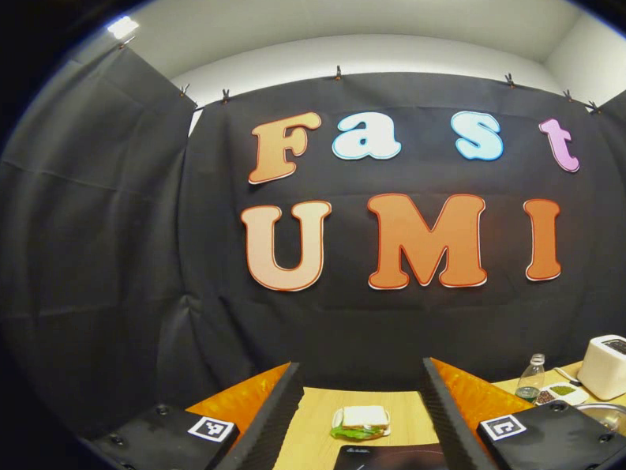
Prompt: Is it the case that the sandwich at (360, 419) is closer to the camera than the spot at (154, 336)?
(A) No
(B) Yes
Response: B

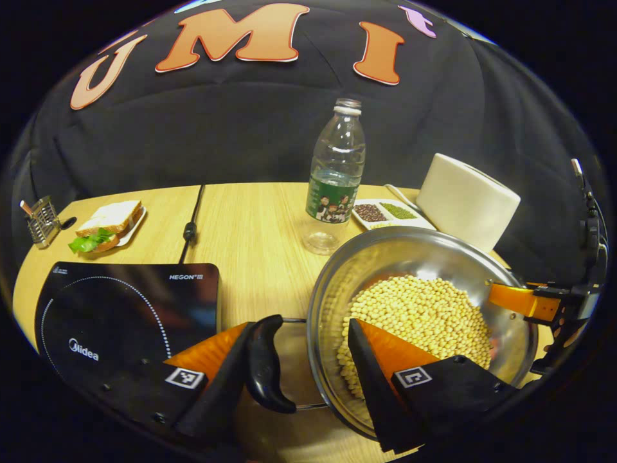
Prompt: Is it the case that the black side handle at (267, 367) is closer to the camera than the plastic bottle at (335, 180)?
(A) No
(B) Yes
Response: B

